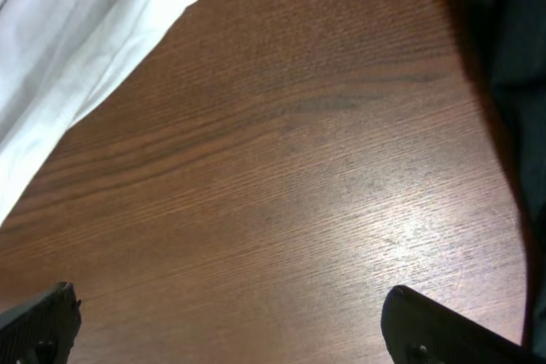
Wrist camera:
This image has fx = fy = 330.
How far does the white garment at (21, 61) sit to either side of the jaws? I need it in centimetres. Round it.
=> left 13 cm
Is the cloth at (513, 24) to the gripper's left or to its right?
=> right
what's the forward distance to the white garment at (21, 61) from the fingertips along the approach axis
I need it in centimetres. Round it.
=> 13 cm
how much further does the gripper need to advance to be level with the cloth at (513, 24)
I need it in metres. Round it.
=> 0.13 m
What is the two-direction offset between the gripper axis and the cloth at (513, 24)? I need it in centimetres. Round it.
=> right 16 cm / up 8 cm
